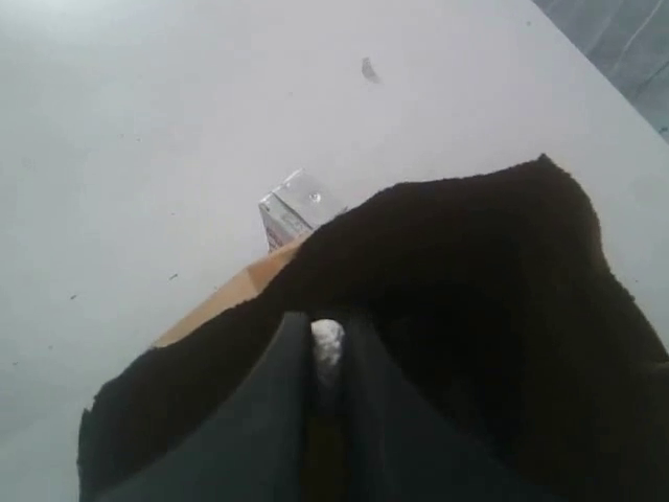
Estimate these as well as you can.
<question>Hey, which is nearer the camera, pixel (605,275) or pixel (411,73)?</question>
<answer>Pixel (605,275)</answer>
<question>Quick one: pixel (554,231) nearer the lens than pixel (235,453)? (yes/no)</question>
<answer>No</answer>
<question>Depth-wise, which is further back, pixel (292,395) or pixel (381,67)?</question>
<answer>Pixel (381,67)</answer>
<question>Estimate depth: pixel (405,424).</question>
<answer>About 7.8 cm</answer>
